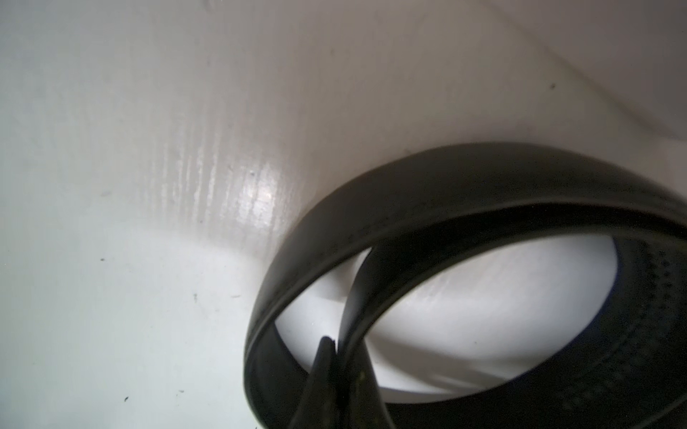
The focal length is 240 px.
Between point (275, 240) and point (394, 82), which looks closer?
point (394, 82)

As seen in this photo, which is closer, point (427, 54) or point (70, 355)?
point (427, 54)

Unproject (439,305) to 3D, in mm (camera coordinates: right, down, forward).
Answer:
(45, 40, 110)

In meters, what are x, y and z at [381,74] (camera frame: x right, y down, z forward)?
(0.011, -0.035, 0.065)

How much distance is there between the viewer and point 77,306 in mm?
106

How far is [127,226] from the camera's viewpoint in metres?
0.086

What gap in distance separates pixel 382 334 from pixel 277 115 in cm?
10.5

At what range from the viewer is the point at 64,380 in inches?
5.34

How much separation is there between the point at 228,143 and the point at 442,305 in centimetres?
10.7

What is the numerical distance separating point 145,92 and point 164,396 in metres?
0.167

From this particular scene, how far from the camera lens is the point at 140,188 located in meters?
0.079

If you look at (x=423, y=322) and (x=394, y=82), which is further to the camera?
(x=423, y=322)

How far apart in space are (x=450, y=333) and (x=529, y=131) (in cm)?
9.4

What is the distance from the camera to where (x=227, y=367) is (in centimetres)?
13.2

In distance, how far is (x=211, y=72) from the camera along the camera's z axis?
0.209 feet

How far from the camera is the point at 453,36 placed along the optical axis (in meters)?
0.061

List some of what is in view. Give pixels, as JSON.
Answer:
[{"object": "loose black strap belt", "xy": [408, 185]}]

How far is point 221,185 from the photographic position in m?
0.079
